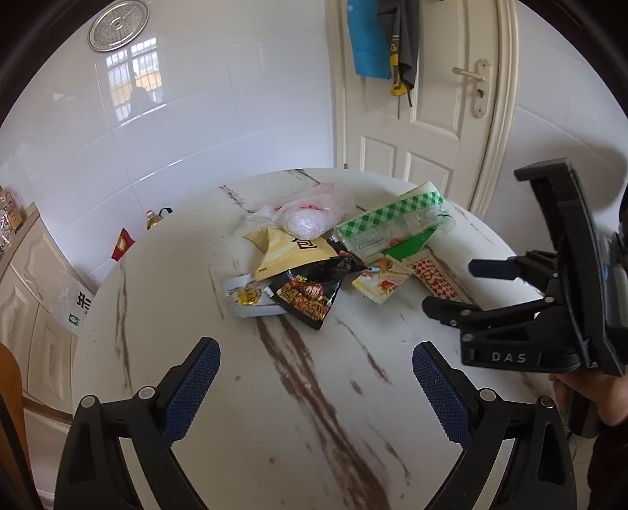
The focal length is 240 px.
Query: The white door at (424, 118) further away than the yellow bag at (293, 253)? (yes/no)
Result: yes
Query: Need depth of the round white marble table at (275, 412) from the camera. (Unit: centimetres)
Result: Estimated at 15.0 cm.
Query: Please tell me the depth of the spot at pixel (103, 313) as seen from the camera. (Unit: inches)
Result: Depth: 8.6 in.
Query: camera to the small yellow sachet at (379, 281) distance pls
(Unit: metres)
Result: I'd estimate 0.207 m.
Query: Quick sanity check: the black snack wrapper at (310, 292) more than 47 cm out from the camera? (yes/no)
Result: no
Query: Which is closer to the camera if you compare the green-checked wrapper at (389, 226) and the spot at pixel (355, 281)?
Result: Should be the spot at pixel (355, 281).
